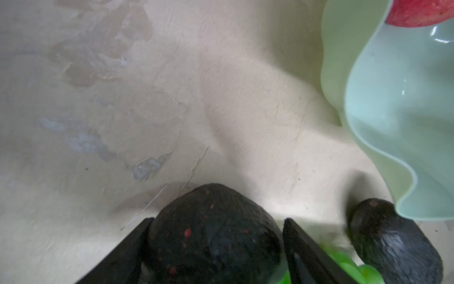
Query: fingers to the dark avocado located at x=213, y=233 how far
Tell me briefly.
Result: About 24 millimeters straight-line.
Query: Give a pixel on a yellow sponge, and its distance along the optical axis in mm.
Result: I don't see the yellow sponge anywhere in the frame.
